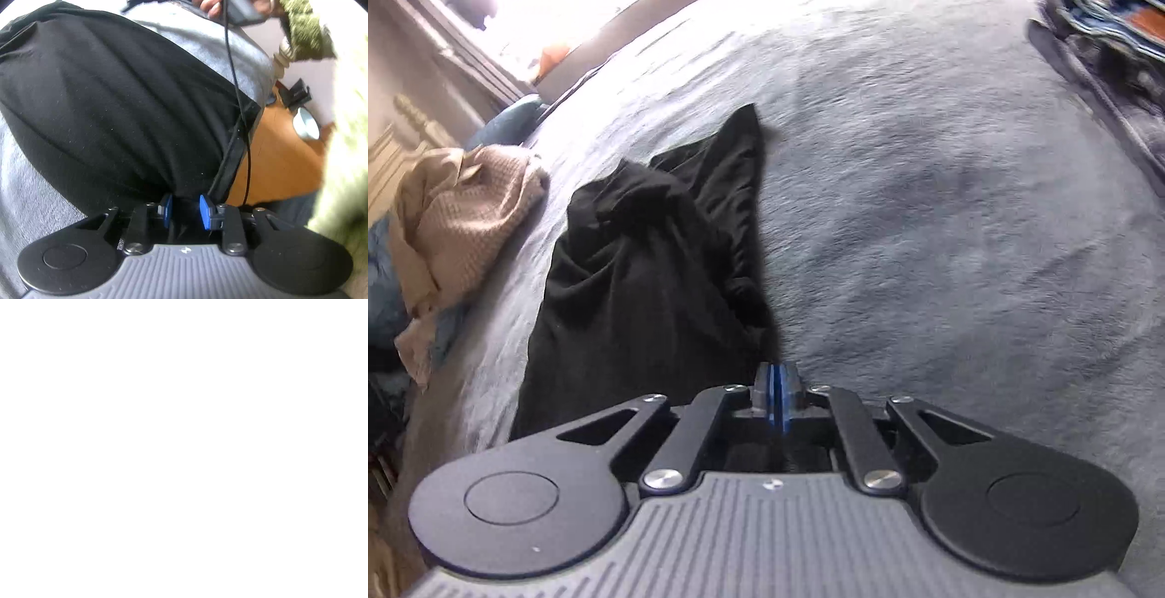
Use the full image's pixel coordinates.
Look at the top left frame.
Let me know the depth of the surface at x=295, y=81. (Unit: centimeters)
126.2 centimeters.
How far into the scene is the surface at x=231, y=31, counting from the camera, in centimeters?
31.6 centimeters.
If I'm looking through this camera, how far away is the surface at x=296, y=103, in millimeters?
1282 millimeters.
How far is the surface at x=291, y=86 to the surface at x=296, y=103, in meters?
0.192 meters.
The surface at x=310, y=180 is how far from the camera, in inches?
43.0 inches.
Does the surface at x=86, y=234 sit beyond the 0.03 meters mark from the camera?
Yes.
